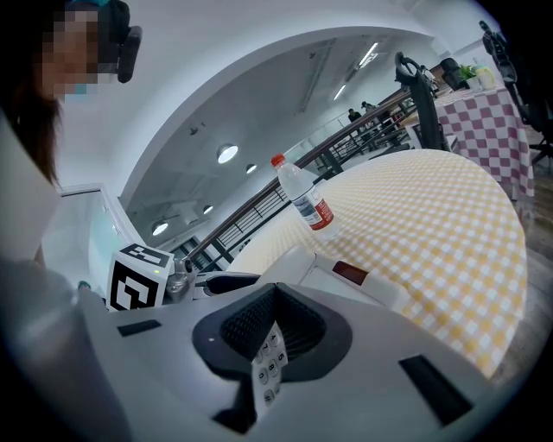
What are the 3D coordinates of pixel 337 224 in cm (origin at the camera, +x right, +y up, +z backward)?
(14.4, -1.2, -29.1)

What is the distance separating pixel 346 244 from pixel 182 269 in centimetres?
27.5

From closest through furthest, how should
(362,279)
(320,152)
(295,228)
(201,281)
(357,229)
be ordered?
(362,279) < (201,281) < (357,229) < (295,228) < (320,152)

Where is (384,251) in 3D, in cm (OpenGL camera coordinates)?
(16.5, -4.8, -16.2)

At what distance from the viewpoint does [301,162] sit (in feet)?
3.264

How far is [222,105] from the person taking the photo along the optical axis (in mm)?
2398

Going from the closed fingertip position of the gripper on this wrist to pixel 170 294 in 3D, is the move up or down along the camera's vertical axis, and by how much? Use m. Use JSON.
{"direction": "down", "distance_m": 0.024}

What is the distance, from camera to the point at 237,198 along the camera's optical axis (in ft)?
18.359

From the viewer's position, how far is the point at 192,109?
95.3 cm

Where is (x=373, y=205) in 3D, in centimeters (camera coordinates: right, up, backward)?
(23.3, 3.4, -27.0)

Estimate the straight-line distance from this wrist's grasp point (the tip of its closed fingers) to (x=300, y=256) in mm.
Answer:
69

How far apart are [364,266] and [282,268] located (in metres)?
0.126

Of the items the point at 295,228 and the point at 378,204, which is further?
the point at 295,228

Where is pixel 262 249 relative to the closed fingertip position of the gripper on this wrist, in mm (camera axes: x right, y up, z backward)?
(-53, -74, -433)

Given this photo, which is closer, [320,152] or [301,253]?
[301,253]

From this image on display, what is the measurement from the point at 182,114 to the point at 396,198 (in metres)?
1.725

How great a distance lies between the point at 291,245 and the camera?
395mm

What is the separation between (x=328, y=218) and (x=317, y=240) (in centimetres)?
7.1

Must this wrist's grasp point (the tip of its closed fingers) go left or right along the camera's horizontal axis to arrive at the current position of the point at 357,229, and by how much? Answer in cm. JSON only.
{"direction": "right", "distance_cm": 17.9}

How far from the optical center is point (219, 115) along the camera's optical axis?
258.9 cm

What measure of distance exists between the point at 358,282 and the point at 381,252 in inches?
4.55

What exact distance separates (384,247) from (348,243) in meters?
0.075

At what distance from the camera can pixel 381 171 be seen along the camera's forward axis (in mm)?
371

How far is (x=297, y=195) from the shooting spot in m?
0.269

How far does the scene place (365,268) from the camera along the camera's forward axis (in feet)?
0.546

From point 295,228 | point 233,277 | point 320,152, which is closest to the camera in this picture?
point 233,277

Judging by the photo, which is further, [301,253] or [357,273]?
[301,253]
